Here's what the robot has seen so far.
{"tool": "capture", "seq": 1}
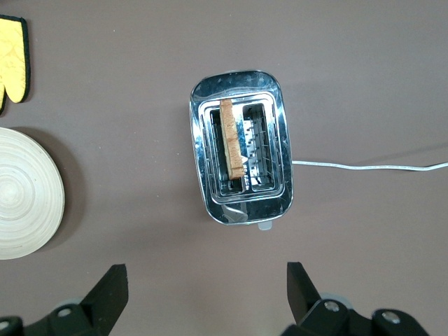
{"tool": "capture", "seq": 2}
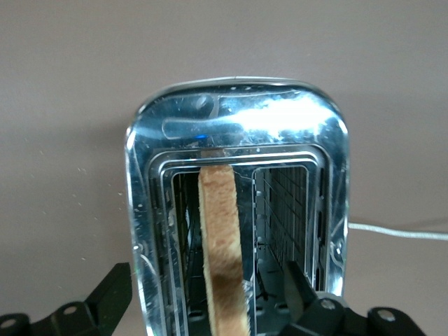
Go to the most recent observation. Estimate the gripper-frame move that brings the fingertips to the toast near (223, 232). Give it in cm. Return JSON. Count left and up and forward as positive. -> {"left_cm": -0.9, "up_cm": 2.3, "forward_cm": -0.3}
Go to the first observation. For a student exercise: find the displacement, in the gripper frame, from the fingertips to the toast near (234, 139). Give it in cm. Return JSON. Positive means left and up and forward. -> {"left_cm": -2.5, "up_cm": 7.5, "forward_cm": 24.4}
